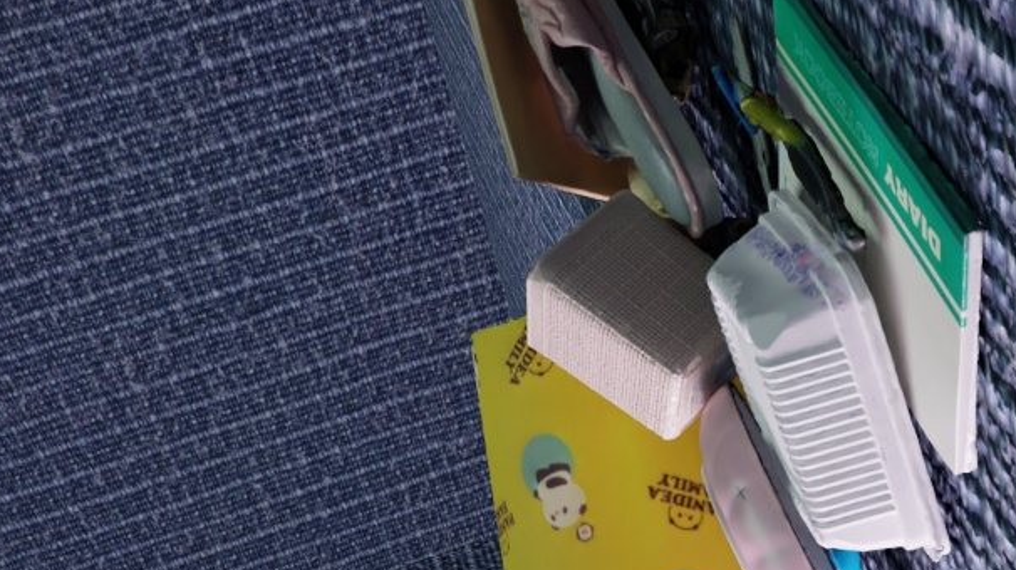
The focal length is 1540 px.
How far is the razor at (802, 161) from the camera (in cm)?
72.8
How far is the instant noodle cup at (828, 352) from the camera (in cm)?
76.8
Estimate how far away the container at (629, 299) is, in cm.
90.9
